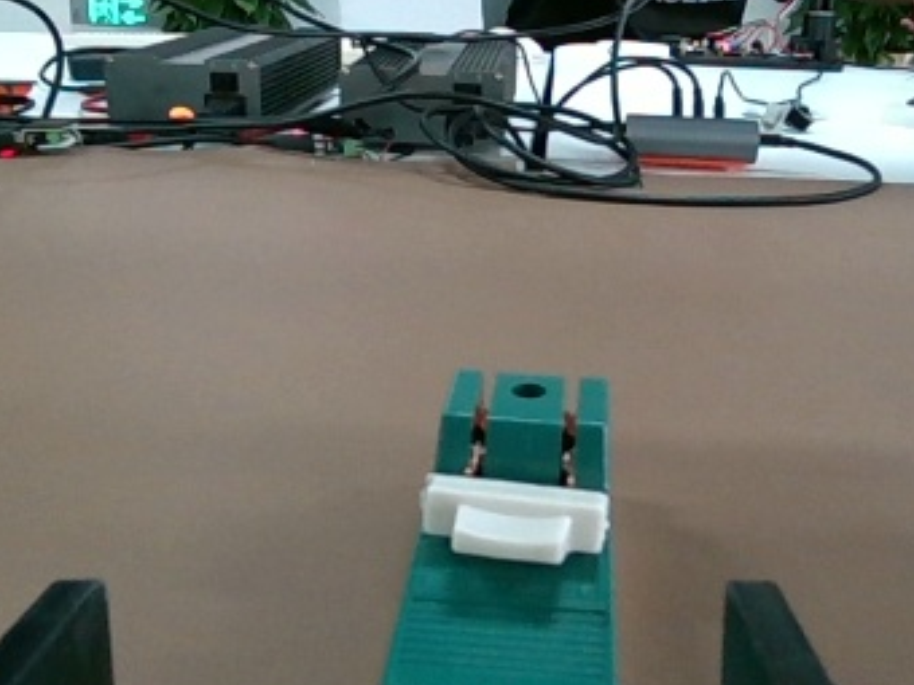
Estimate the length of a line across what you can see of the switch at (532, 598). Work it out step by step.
True size ~ 4.3 cm
Edge pixels: (405, 588), (617, 606)
Size in the image = sqrt((617 - 405)**2 + (606 - 588)**2) = 213 px
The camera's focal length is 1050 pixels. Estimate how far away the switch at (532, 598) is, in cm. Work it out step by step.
Distance = focal length * true size / size in the image = 1050 * 4.3 / 213 = 21.2 cm
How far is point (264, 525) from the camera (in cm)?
28.7
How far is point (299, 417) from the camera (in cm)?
35.0
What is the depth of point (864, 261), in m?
0.532
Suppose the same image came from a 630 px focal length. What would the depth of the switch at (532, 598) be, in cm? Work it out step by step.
Distance = focal length * true size / size in the image = 630 * 4.3 / 213 = 12.7 cm
